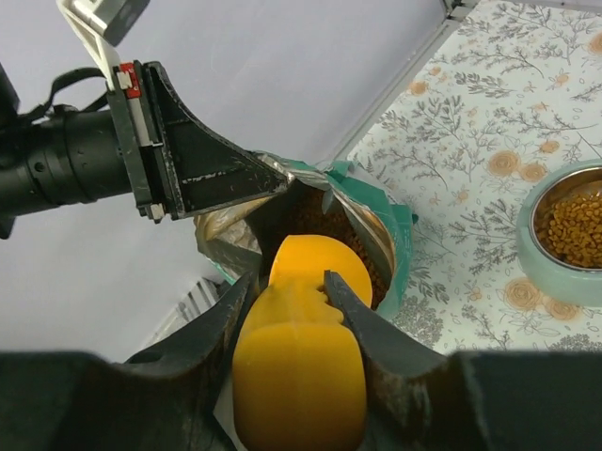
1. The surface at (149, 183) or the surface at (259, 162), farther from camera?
the surface at (259, 162)
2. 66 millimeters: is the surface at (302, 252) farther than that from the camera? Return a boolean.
true
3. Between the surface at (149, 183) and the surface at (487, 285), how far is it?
416 millimeters
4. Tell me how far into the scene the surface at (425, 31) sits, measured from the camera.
767 millimeters
